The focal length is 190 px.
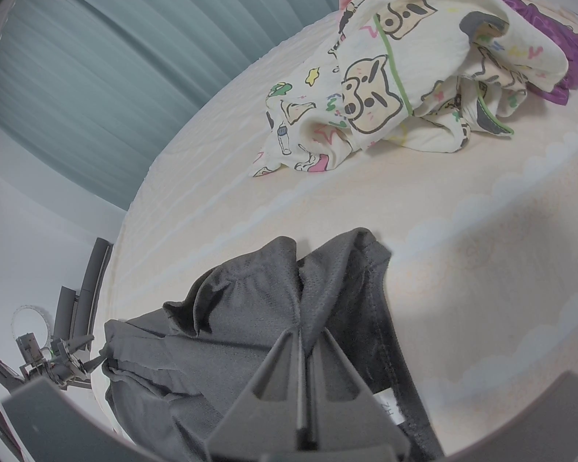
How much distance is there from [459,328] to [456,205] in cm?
6.5

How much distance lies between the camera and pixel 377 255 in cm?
9.5

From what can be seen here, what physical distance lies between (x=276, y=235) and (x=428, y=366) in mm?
129

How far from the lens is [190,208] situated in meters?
0.29

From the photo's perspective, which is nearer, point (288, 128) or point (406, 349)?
point (406, 349)

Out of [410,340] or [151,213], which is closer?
[410,340]

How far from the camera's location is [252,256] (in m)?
0.14

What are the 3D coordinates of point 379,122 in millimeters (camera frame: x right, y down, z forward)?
(54, -65, 96)

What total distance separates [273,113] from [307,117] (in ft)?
0.36

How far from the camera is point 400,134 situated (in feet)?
0.36

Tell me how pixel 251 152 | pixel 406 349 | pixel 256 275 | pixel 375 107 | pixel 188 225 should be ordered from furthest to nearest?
pixel 188 225
pixel 251 152
pixel 256 275
pixel 375 107
pixel 406 349

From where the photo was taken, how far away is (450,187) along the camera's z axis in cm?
8.7

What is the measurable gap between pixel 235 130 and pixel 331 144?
10.44 inches

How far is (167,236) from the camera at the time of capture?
306mm

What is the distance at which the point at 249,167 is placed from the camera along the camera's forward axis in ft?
0.74

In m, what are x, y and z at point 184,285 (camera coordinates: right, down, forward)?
(-0.127, 0.065, 0.209)

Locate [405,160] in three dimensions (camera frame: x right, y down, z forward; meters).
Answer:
(0.079, -0.048, 0.111)

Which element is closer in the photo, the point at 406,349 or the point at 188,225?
the point at 406,349

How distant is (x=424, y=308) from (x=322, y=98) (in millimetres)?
160

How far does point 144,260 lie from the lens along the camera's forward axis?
0.35m

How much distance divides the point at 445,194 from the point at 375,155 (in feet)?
0.19

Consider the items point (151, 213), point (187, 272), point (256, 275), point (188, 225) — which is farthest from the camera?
point (151, 213)

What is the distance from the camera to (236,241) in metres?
0.18
